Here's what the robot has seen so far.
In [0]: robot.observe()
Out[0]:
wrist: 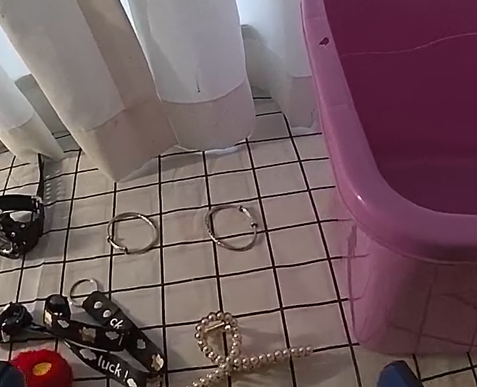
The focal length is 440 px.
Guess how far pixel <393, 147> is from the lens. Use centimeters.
From where the picture was taken, pixel <393, 147> is about 42.4 centimetres away.
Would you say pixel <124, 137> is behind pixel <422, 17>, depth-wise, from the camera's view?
yes
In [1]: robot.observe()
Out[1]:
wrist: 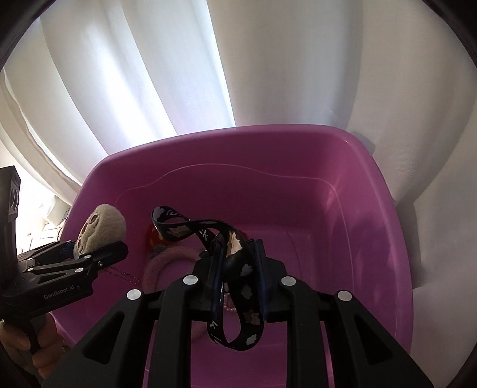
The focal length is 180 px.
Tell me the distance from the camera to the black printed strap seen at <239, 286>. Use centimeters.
The photo places the black printed strap seen at <239, 286> at a depth of 9.5 centimetres.
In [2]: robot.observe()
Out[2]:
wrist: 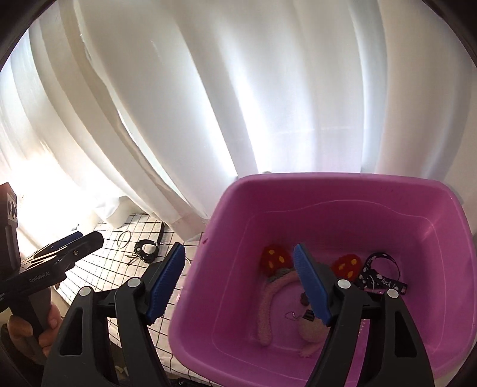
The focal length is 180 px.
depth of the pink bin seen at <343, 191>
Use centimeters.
Measured from the camera, the pink bin seen at <343, 191> is 21.8 centimetres away.
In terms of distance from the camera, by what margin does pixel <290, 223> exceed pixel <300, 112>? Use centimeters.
The distance from the camera to pixel <290, 223> exceeds that to pixel <300, 112> by 5.1 centimetres.
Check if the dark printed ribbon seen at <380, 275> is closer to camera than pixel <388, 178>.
no
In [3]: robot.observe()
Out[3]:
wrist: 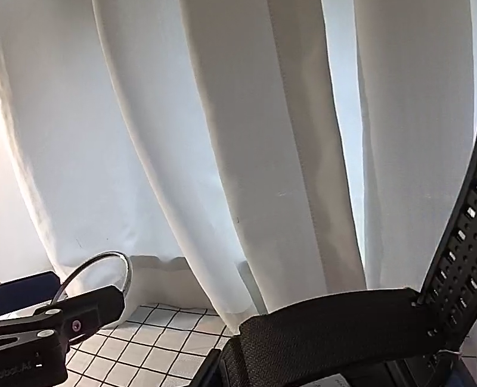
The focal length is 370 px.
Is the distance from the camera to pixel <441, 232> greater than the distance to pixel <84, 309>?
yes
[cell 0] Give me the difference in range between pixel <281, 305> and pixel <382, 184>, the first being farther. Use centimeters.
Depth-wise, pixel <281, 305> exceeds pixel <382, 184> by 17.4 centimetres.
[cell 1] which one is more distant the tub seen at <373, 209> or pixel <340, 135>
Measured from the camera, the farther of the tub seen at <373, 209> and pixel <340, 135> is pixel <340, 135>.
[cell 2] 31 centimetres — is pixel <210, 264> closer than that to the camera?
yes
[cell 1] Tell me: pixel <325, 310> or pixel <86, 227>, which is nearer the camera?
From the camera's viewpoint, the closer of pixel <325, 310> and pixel <86, 227> is pixel <325, 310>.
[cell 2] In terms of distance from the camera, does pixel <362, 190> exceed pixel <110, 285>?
no
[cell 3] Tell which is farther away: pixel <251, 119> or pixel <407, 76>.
In terms of distance to the camera, between pixel <251, 119> and pixel <407, 76> the larger belongs to pixel <251, 119>.
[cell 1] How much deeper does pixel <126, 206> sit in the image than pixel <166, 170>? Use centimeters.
How much farther pixel <126, 206> is than pixel <166, 170> from the camera: 4.7 centimetres.
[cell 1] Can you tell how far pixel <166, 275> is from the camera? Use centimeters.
The camera's distance to pixel <166, 275> comes out to 29.1 centimetres.
